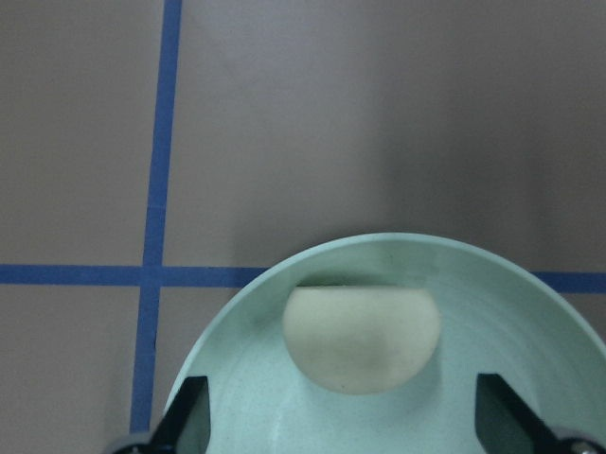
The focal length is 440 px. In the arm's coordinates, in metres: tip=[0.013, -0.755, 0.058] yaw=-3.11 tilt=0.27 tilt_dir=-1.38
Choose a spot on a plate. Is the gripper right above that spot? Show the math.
Plate: pixel (507, 326)
Going straight down, the gripper lands at: (338, 381)
Offset right in the image: about 0.078 m
Offset up in the image: about 0.019 m
Image right, in the arm's axes = (cos(yaw), sin(yaw)) = (cos(-3.11), sin(-3.11)) = (-1.000, -0.032)
Image up, in the arm's axes = (-sin(yaw), cos(yaw)) = (0.032, -1.000)
Move = offset right * image right + offset up * image up = 0.078 * (-1.000, -0.032) + 0.019 * (0.032, -1.000) = (-0.077, -0.021) m
Goal = tip + move = (0.013, -0.755) + (-0.077, -0.021) = (-0.064, -0.776) m
Length of the move = sqrt((-0.077)^2 + (-0.021)^2) = 0.080 m
Lined up (within 0.02 m)? 0.080 >= 0.02, so no
